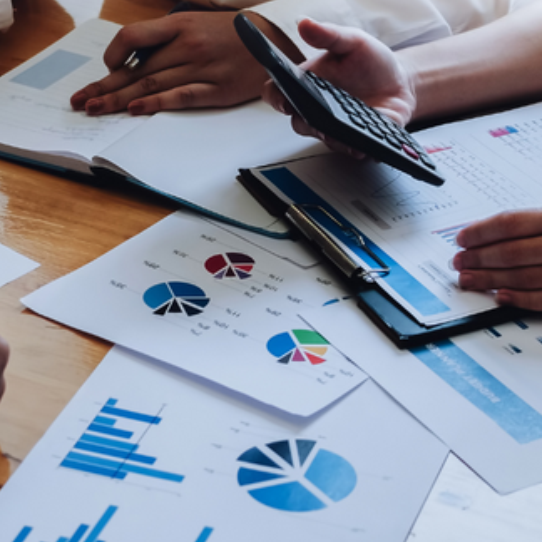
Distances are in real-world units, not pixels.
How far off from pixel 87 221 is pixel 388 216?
0.78 ft

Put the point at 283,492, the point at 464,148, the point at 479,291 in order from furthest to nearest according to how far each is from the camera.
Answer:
the point at 464,148 > the point at 479,291 > the point at 283,492

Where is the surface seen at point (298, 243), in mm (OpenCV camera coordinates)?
(21, -22, 839)

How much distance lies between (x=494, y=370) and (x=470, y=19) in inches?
21.0

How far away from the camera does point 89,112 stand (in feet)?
3.19

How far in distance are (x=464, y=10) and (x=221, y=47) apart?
29 cm

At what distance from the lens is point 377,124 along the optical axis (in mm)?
865

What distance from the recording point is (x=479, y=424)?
691 mm

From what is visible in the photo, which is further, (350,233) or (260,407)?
(350,233)

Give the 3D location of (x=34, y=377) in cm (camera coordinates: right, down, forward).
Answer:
(-15, 7, 70)

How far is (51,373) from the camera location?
2.30ft

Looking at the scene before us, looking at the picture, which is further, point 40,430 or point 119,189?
point 119,189

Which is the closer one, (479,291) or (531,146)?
(479,291)

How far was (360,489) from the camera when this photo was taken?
0.64m

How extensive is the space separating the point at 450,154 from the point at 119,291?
0.33 metres

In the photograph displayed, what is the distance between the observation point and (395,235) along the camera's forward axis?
2.75ft

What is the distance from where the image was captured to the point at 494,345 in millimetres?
753

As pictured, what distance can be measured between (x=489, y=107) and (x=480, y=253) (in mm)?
286

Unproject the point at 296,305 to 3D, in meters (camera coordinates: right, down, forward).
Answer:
(0.02, 0.02, 0.78)

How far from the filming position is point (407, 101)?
0.98 m

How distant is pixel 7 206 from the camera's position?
0.86 metres

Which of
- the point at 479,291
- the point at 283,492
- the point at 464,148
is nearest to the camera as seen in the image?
the point at 283,492

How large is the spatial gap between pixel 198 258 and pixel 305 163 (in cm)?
15
